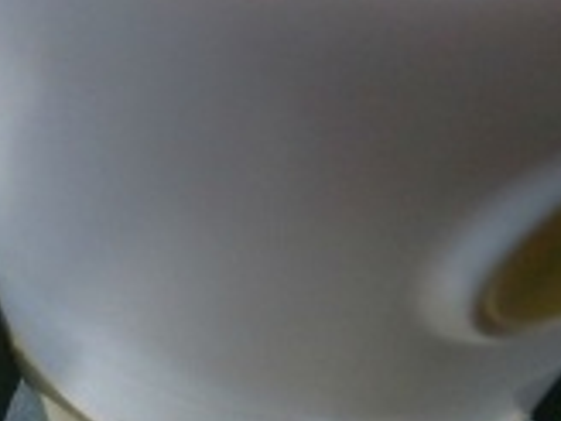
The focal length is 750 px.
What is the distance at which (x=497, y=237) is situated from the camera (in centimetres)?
4.9

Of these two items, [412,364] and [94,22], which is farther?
[412,364]

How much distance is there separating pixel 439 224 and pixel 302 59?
1.5cm

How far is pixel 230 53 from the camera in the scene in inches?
1.47

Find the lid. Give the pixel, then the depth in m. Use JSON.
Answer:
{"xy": [289, 100], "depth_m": 0.039}

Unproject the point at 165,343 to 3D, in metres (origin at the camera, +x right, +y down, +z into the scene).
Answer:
(-0.009, 0.010, 0.058)

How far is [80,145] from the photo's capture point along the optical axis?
4.5 cm

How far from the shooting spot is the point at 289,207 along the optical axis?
0.045 metres

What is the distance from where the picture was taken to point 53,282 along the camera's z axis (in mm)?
59

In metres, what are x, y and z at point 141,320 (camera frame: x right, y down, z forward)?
(-0.011, 0.008, 0.056)

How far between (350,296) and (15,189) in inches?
0.98

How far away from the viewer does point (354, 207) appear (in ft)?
0.147

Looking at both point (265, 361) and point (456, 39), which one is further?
point (265, 361)

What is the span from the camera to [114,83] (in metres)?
0.040

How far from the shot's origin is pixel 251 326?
2.14 inches
